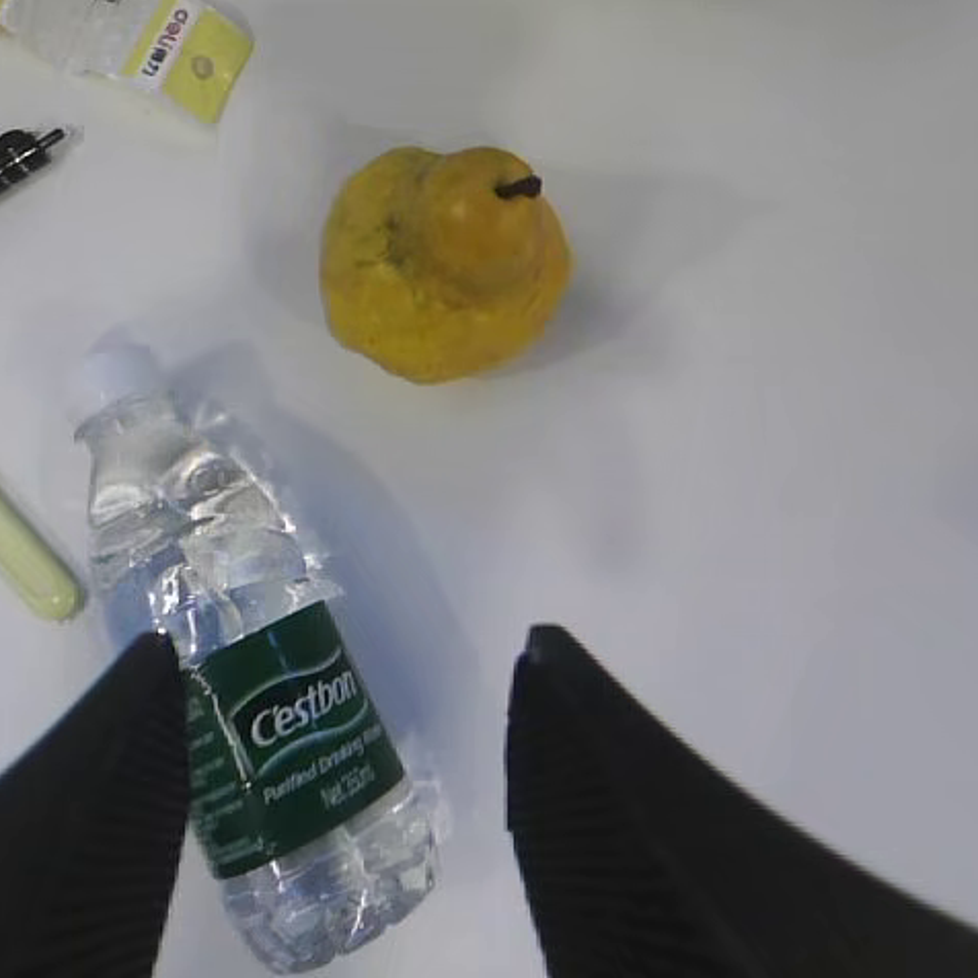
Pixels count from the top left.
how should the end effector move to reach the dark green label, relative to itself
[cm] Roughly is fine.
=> 1 left, 11 down and 11 forward
